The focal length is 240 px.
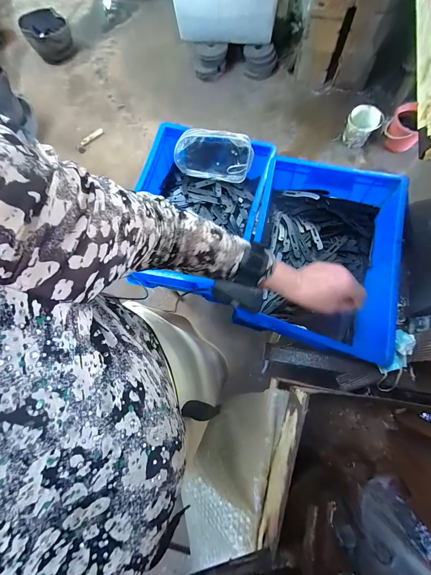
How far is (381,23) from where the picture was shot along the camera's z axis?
1.342 meters

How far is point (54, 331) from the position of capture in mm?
128

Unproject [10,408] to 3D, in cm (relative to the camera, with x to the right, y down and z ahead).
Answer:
(-9.5, 5.6, 11.0)

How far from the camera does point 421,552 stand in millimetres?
337

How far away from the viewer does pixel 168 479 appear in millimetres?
170

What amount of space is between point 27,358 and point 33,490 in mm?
71

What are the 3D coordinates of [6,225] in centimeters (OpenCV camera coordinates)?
(-9.5, -2.8, 10.8)

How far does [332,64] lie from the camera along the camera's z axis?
60.79 inches

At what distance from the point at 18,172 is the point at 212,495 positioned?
55.8cm

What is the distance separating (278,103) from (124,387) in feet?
7.336

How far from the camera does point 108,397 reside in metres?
0.155

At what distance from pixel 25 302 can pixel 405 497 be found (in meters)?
0.639

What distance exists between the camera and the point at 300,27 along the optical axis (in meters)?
1.754

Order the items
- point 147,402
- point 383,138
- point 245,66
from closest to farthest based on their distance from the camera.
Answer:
point 147,402 → point 383,138 → point 245,66

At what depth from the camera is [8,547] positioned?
0.384 feet

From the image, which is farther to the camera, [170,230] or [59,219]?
[170,230]

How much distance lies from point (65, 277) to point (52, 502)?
124mm

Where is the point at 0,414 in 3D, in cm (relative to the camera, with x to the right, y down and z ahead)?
(-9.7, 5.7, 10.7)

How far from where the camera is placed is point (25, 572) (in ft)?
0.402

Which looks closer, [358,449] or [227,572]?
[227,572]

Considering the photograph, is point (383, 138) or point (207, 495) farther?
point (383, 138)

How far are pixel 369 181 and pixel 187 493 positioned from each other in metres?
0.786

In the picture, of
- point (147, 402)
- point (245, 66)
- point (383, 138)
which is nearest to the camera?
point (147, 402)
